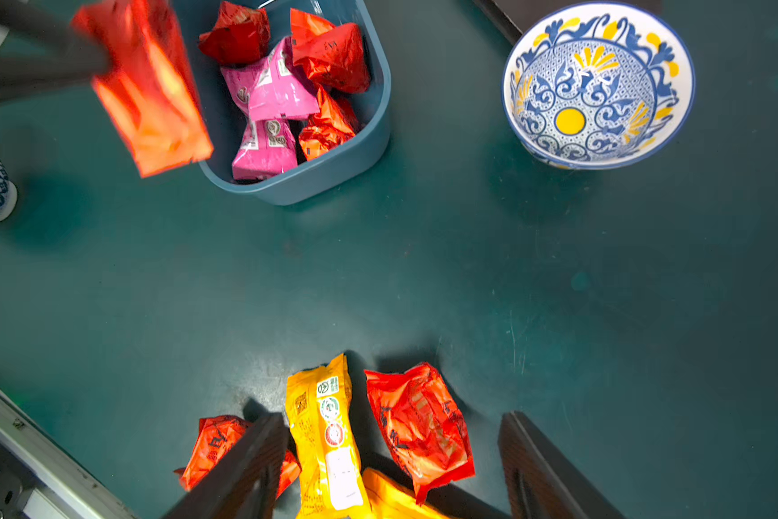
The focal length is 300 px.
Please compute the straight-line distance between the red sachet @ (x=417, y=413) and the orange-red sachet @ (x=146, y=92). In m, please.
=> Approx. 0.266 m
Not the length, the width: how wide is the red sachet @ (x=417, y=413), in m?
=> Approx. 0.060 m
